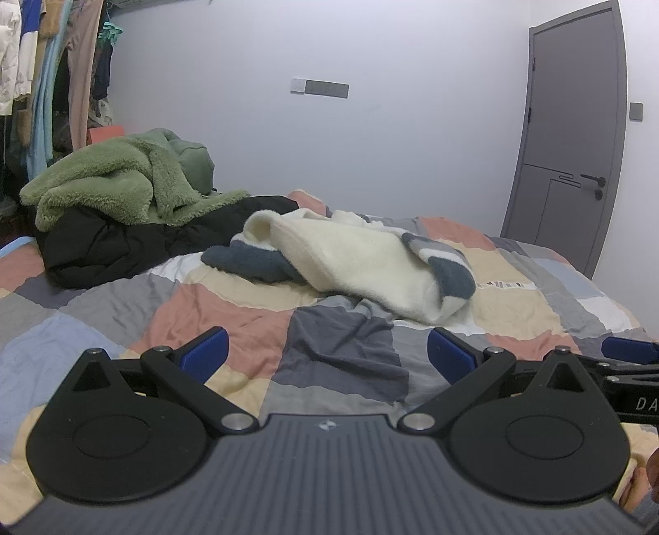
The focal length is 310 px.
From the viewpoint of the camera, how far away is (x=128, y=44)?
1.46 meters

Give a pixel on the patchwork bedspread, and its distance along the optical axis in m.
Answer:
[247, 325], 0.404 m

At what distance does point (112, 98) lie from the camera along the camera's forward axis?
160.4 centimetres

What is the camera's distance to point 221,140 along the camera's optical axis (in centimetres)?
179.6

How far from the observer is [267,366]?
35.0cm

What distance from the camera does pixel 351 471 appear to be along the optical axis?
0.154 ft

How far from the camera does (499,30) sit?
150.4cm

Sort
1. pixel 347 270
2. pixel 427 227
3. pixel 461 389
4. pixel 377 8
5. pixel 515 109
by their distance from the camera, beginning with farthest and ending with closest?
pixel 515 109 → pixel 377 8 → pixel 427 227 → pixel 347 270 → pixel 461 389

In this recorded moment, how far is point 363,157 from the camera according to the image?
186.9 cm

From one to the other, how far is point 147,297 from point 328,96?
1719 millimetres

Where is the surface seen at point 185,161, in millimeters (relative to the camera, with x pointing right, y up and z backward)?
(-402, 272, -730)

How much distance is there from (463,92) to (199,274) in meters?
1.99

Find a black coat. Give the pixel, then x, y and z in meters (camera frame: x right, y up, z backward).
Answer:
(107, 247), at (-0.419, 0.029, -0.454)

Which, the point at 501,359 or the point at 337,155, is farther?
the point at 337,155

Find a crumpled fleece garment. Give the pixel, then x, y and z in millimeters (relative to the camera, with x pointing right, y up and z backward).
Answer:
(362, 263), at (53, -1, -589)

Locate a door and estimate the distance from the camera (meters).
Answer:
[572, 136], 1.276 meters

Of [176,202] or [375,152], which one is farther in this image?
[375,152]

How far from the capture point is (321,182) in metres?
1.92

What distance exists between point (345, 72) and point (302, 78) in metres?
0.27

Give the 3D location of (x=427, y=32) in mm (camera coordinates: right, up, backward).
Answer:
(615, 1527, -1552)

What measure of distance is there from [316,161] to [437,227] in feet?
3.89
